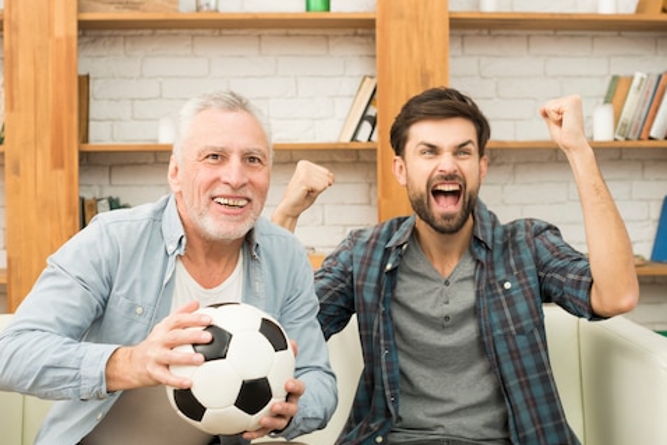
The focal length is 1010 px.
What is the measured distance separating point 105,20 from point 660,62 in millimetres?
2179

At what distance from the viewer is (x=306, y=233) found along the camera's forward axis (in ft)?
13.1

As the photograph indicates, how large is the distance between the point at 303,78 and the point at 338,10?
299mm

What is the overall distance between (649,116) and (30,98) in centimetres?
227

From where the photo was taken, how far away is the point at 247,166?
2.16m

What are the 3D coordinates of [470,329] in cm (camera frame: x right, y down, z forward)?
(34, 26, 251)

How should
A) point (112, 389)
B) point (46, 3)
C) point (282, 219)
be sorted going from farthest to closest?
point (46, 3), point (282, 219), point (112, 389)

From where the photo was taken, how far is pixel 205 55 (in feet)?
12.9

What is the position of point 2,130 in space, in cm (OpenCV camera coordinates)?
(-120, -33, 365)

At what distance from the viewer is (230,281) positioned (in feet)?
7.17

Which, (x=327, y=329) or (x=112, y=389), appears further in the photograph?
(x=327, y=329)

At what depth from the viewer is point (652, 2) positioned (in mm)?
3851

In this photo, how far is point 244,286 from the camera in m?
2.19

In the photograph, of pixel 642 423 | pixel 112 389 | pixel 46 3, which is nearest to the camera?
pixel 112 389

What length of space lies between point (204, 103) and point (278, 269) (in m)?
0.40

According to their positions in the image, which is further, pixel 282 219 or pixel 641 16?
pixel 641 16

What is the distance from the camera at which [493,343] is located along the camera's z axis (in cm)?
248

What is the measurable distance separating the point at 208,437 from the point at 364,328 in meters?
0.56

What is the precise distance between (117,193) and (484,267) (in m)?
1.85

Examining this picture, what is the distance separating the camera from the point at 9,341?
193cm

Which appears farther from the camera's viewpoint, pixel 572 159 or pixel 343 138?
pixel 343 138

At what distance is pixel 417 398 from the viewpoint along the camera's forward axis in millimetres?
2488

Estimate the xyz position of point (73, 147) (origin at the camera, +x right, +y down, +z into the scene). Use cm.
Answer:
(-91, -26, 354)
